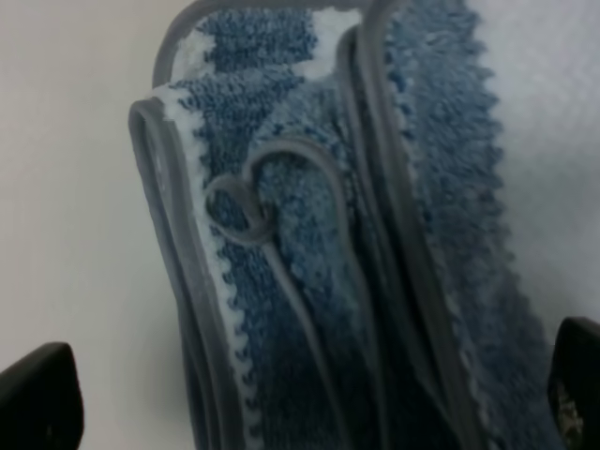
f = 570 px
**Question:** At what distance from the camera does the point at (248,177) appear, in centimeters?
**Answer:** 16.4 cm.

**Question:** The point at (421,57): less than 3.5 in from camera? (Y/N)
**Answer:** N.

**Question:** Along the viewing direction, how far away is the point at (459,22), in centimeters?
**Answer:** 16.9 cm.

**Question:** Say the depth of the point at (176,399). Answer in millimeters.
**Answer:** 209 mm.

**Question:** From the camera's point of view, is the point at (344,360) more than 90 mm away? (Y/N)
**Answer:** Y.

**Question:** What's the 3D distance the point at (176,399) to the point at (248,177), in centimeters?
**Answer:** 9.5 cm.

